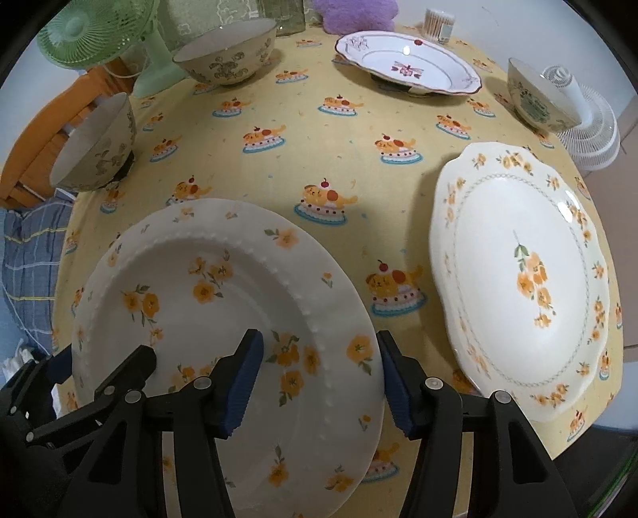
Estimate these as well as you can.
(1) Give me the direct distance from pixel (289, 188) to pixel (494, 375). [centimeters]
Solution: Looks like 19.3cm.
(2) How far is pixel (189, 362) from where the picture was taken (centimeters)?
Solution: Estimated at 12.6cm.
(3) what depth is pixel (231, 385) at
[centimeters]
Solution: About 7.4cm from the camera.
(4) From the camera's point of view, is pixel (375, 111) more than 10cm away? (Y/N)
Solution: Y
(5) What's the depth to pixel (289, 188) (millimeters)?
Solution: The camera is 173mm from pixel (289, 188).
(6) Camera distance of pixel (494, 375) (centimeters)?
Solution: I'd say 11.7cm.
